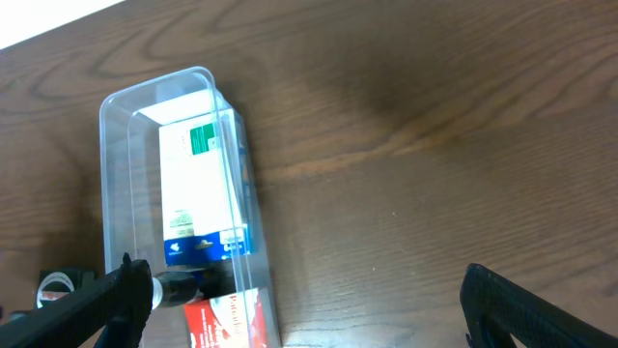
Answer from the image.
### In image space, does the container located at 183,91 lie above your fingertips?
yes

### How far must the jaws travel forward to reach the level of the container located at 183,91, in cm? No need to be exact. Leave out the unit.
27

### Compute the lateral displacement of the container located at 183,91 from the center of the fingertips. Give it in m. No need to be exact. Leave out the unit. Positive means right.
-0.13

